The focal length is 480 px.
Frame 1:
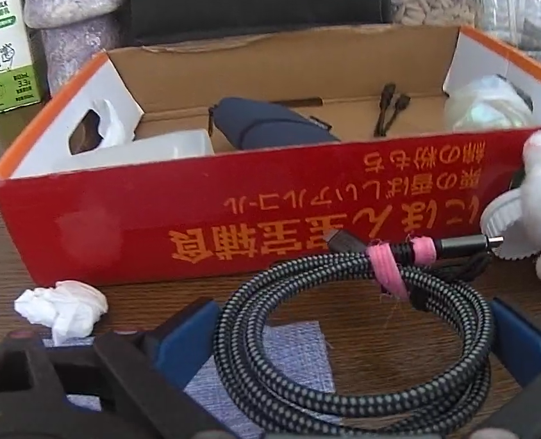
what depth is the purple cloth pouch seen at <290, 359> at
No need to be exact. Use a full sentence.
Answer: In camera coordinates, the purple cloth pouch seen at <290, 359> has a depth of 19 cm.
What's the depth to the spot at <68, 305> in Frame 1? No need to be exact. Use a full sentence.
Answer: The camera sees the spot at <68, 305> in Frame 1 at a depth of 20 cm.
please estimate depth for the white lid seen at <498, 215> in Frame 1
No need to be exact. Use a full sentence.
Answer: From where the picture was taken, the white lid seen at <498, 215> in Frame 1 is about 21 cm away.
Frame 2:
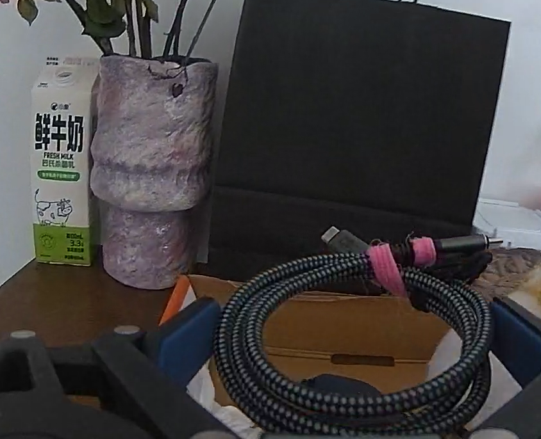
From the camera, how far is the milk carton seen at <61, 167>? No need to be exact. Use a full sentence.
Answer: Looking through the camera, the milk carton seen at <61, 167> is about 49 cm away.
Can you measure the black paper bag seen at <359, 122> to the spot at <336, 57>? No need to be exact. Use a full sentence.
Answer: As the crow flies, the black paper bag seen at <359, 122> to the spot at <336, 57> is 6 cm.
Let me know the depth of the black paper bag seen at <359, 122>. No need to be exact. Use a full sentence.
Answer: The black paper bag seen at <359, 122> has a depth from the camera of 43 cm.
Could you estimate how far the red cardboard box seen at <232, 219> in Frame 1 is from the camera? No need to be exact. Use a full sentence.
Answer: Measured from the camera, the red cardboard box seen at <232, 219> in Frame 1 is 22 cm away.
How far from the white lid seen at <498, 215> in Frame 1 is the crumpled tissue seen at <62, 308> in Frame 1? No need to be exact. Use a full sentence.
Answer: Measured in 3D, the distance from the crumpled tissue seen at <62, 308> in Frame 1 to the white lid seen at <498, 215> in Frame 1 is 21 cm.
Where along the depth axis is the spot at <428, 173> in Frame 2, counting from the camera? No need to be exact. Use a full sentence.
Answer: The spot at <428, 173> in Frame 2 has a depth from the camera of 43 cm.
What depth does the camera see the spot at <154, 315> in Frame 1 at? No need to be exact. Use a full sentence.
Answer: The distance from the camera to the spot at <154, 315> in Frame 1 is 23 cm.
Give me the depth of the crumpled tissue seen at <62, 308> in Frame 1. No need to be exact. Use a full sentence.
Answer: As far as I can tell, the crumpled tissue seen at <62, 308> in Frame 1 is 20 cm from the camera.
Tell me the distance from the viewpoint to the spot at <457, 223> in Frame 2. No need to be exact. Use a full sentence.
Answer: In camera coordinates, the spot at <457, 223> in Frame 2 has a depth of 44 cm.
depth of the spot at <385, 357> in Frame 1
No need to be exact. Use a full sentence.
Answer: The spot at <385, 357> in Frame 1 has a depth from the camera of 19 cm.
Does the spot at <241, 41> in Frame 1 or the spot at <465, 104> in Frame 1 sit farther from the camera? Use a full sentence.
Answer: Of the spot at <241, 41> in Frame 1 and the spot at <465, 104> in Frame 1, the more remote from the camera is the spot at <241, 41> in Frame 1.
